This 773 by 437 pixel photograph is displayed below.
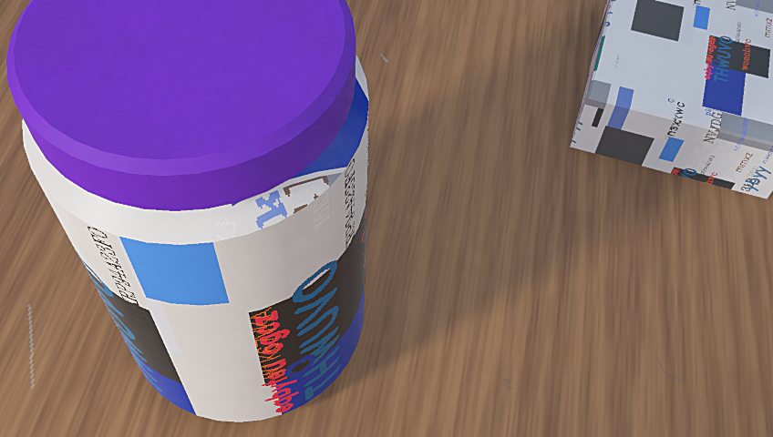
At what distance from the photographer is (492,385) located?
0.252 metres

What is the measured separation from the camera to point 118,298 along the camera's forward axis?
0.186 metres

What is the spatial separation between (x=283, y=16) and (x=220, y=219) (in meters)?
0.042

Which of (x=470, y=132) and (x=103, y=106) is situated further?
(x=470, y=132)

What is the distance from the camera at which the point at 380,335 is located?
26.0 centimetres

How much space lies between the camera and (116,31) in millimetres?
159

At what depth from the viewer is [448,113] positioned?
31.2cm

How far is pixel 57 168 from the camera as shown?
155 mm

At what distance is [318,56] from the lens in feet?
0.514

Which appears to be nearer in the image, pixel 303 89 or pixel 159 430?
pixel 303 89

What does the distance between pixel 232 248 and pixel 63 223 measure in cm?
3.9

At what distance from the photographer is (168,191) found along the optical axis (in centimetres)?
14.7

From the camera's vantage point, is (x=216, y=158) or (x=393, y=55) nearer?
(x=216, y=158)

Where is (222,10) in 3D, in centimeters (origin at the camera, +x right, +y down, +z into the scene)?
(-3.2, -4.1, 16.3)

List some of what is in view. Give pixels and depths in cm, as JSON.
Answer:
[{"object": "jar", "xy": [208, 185], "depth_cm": 14.7}]

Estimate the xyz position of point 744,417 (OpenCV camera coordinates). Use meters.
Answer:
(0.108, 0.060, 0.249)

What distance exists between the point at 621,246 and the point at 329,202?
5.76 inches

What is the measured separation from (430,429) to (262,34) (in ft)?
0.442
